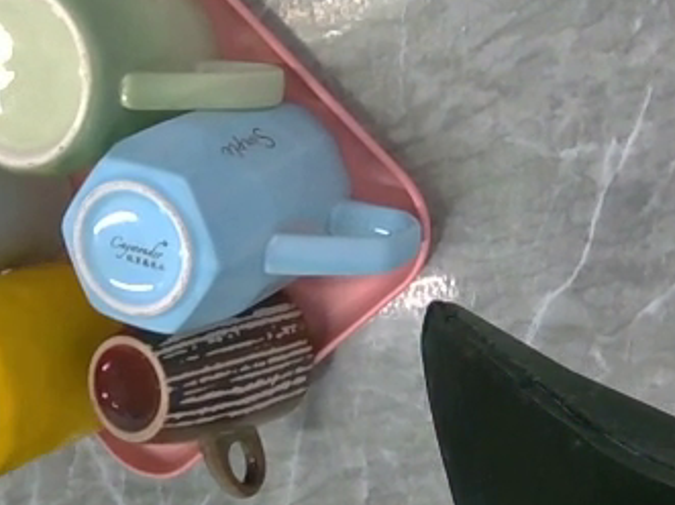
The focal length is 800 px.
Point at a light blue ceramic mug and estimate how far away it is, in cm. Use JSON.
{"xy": [215, 206], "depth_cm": 26.1}
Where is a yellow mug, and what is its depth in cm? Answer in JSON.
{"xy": [29, 326], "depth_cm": 32.9}
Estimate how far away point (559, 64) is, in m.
0.302
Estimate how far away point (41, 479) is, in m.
0.476
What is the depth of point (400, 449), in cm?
36.7
